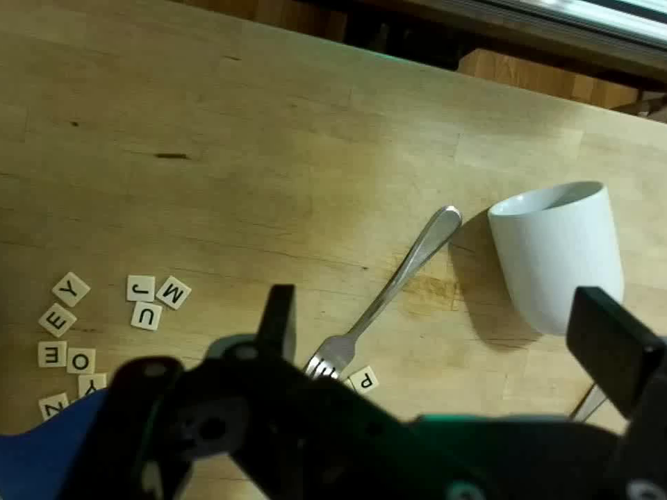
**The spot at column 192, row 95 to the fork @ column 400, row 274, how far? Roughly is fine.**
204 mm

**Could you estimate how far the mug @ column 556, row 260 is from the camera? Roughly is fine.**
346 mm

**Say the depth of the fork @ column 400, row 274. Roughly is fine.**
401 mm

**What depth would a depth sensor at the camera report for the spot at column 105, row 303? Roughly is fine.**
370 mm

